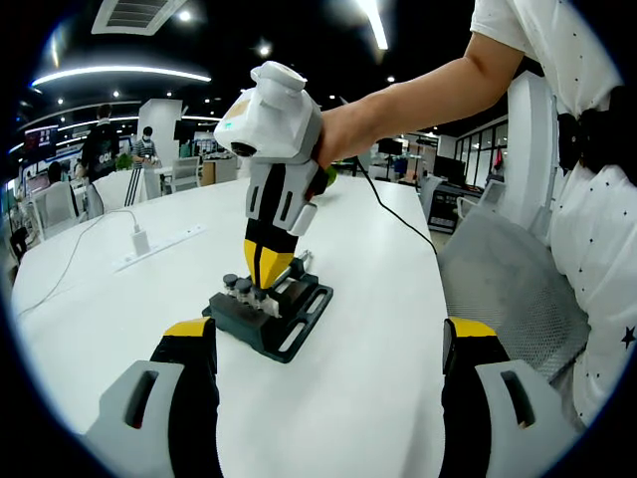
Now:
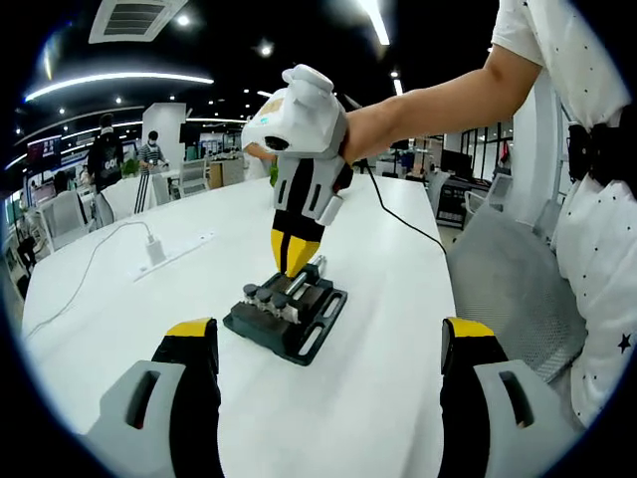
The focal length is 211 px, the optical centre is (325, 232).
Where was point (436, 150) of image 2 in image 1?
[429, 157]
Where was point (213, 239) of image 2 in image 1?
[200, 233]
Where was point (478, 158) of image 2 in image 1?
[471, 165]
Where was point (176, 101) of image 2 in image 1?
[173, 97]
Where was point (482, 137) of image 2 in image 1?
[476, 145]
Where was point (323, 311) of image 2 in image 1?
[307, 307]
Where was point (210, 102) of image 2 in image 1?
[206, 100]
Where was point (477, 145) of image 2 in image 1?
[470, 153]
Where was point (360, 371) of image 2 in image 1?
[345, 371]
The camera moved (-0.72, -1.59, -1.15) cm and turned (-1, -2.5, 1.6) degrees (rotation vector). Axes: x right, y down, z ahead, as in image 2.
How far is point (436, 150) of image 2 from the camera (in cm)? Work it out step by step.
Match in image 1: (429, 157)
Lens distortion: too large to triangulate
Depth by eye ≈ 533.4 cm
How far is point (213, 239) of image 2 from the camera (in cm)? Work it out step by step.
Match in image 1: (200, 233)
Lens distortion: too large to triangulate
Depth by eye ≈ 50.5 cm
